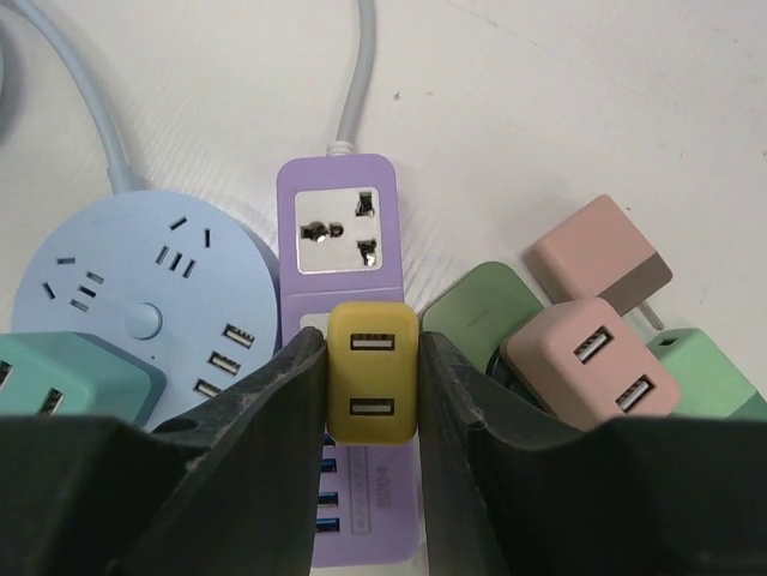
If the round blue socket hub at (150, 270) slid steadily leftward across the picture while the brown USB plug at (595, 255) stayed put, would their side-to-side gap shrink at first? No
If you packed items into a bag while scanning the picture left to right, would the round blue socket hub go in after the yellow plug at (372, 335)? No
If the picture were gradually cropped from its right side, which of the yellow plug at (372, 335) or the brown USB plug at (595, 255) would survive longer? The yellow plug
